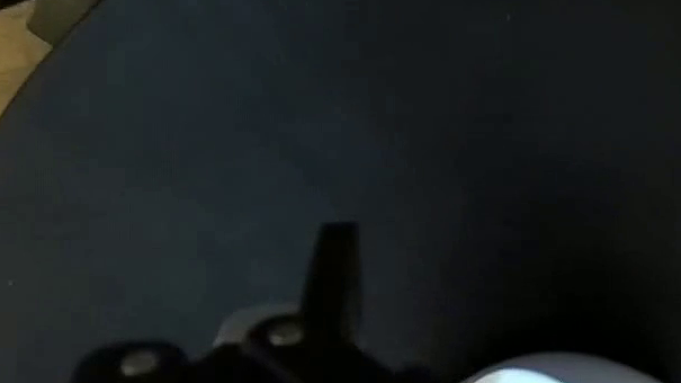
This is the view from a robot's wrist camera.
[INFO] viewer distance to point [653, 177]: 47 centimetres.
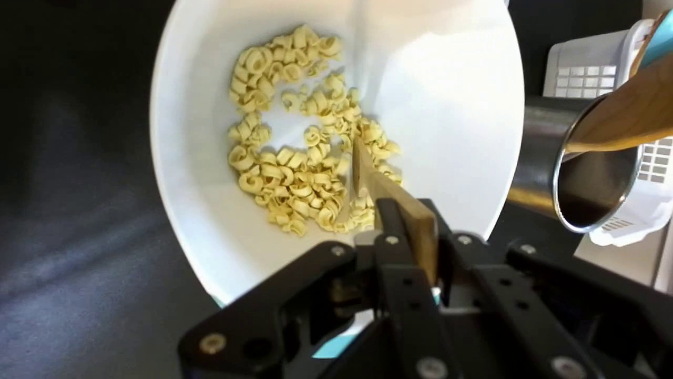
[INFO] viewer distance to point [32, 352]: 34 centimetres.
